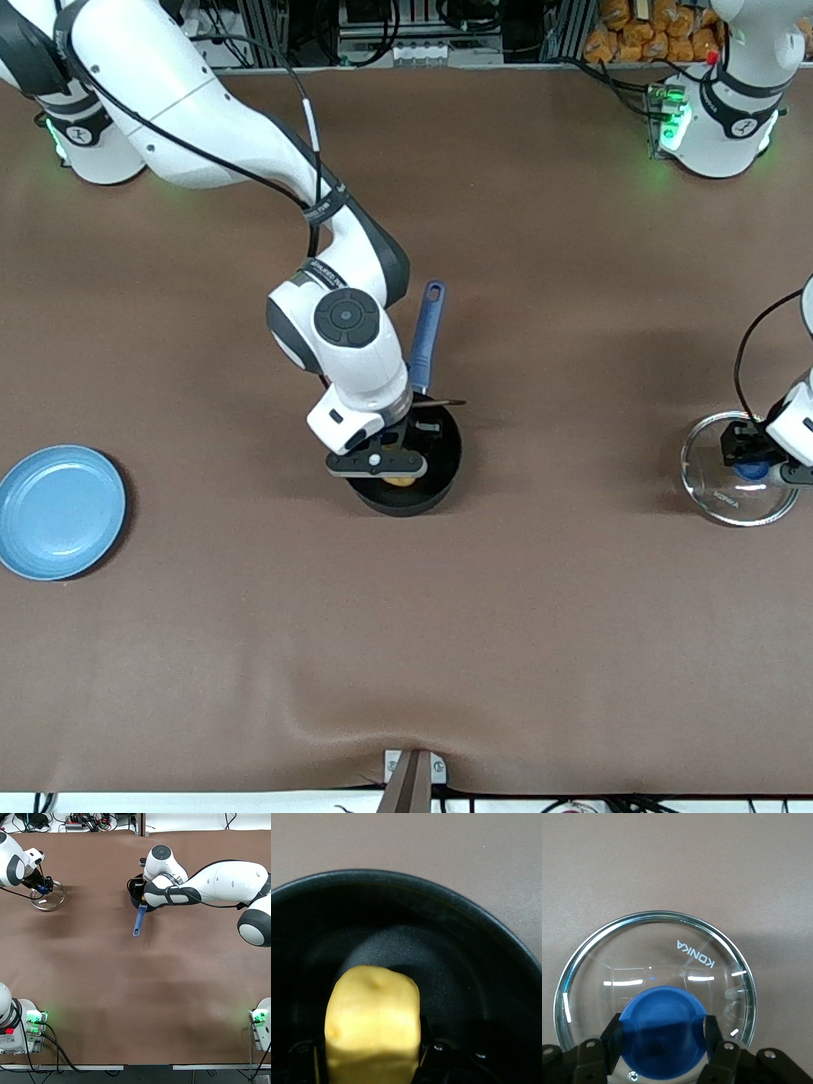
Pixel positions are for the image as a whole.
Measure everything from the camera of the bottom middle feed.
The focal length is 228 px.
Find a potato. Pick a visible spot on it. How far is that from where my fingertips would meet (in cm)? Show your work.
Where the fingertips would meet: pixel (378, 1026), depth ≈ 16.4 cm
Potato: pixel (372, 1028), depth ≈ 11.7 cm
Ahead = object depth − fingertip depth = 11.7 − 16.4 = -4.7 cm
Right of the fingertips ≈ 0.0 cm
Down from the fingertips ≈ -1.6 cm
Straight-line distance = √(ahead² + right² + down²) = √((-4.7)² + 0.0² + (-1.6)²) = 5.0 cm
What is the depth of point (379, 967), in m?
0.139
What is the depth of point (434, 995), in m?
0.167
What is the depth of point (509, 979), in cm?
11.4
